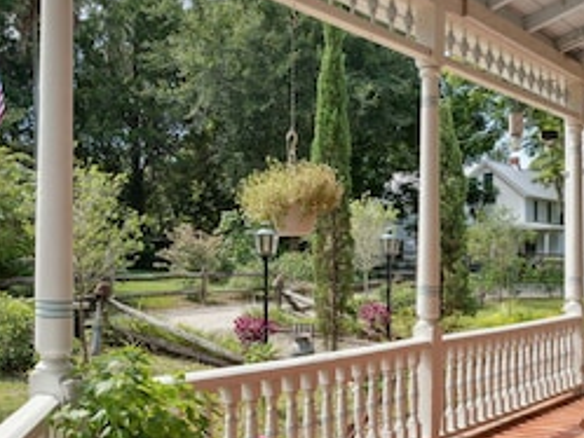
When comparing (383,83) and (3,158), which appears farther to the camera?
(383,83)

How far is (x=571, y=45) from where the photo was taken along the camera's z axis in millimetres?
6057

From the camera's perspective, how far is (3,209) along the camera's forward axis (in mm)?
10677

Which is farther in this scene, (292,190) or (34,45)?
(34,45)

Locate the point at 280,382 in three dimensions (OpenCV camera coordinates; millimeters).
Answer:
(-64, 787, 3468)

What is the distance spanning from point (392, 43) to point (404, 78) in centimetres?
1756

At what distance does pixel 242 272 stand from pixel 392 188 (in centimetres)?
813

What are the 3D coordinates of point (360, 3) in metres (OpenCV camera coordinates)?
(0.36, -1.18, 4.13)

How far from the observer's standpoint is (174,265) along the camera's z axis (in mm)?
16100

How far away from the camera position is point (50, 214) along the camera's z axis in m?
2.38

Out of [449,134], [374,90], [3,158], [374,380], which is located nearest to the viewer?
[374,380]

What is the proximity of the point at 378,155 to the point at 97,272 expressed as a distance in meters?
12.6

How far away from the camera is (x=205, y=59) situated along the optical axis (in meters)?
20.8

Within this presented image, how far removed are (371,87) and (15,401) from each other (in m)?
15.6

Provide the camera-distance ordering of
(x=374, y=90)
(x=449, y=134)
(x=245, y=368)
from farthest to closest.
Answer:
(x=374, y=90)
(x=449, y=134)
(x=245, y=368)

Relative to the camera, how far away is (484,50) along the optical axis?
17.2 ft

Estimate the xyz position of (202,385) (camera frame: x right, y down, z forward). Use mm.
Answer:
(-380, 702, 3023)

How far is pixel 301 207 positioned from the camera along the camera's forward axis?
6230 millimetres

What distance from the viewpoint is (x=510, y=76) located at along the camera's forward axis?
554 cm

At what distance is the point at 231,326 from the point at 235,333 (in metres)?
1.78

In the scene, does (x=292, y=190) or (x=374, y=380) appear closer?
(x=374, y=380)

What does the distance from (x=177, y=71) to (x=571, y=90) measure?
1820 centimetres

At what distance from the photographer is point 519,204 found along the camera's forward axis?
29653mm
